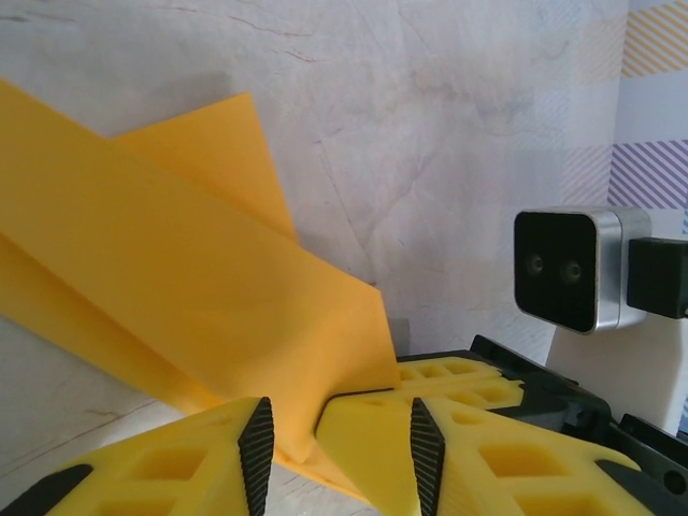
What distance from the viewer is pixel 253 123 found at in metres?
0.110

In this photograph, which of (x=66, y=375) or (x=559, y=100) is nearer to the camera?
(x=66, y=375)

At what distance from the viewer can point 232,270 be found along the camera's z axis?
0.332 feet

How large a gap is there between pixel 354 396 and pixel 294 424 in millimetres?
20

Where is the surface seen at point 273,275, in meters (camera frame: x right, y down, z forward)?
(-0.016, 0.004, 0.108)

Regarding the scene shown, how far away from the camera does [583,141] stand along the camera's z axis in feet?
1.290

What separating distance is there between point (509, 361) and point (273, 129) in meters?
0.128

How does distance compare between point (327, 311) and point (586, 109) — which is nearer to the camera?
point (327, 311)

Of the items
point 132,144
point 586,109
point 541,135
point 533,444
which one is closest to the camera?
point 533,444

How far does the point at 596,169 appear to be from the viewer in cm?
45.2

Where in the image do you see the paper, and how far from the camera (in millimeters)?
(194, 269), 96 millimeters

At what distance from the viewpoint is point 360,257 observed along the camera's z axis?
154 mm

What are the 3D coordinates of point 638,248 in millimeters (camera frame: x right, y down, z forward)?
(94, -3, 130)

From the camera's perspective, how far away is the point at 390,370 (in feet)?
0.436

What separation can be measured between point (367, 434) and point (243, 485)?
0.174 feet

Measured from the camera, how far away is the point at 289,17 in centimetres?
11.8

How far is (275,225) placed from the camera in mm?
119

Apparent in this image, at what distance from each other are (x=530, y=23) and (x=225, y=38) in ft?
0.775
